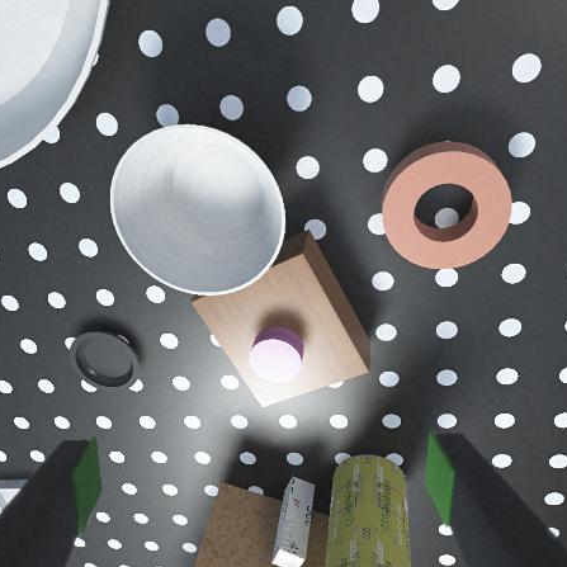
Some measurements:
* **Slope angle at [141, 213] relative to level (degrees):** 67
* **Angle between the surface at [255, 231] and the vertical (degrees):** 26
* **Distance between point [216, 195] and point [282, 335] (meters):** 0.088
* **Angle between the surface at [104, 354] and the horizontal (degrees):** 0
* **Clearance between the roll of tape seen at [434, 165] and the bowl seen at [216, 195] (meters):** 0.054
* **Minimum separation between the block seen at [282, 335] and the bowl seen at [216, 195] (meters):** 0.006
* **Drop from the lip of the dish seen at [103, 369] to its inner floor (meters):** 0.006
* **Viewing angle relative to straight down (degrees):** 29
